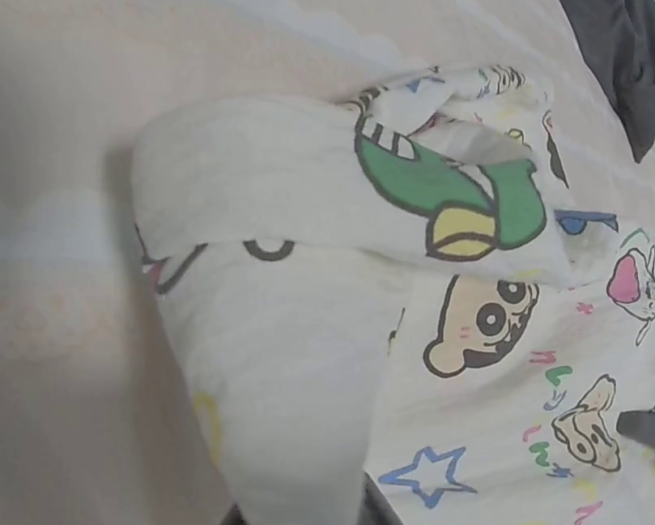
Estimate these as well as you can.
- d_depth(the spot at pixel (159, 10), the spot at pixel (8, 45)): 26 mm.
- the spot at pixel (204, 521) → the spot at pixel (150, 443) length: 23 mm.
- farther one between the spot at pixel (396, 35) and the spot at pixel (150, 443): The spot at pixel (396, 35).
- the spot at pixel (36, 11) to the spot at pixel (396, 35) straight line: 144 mm.
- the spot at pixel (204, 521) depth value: 86 mm.
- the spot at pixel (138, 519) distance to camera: 76 mm.
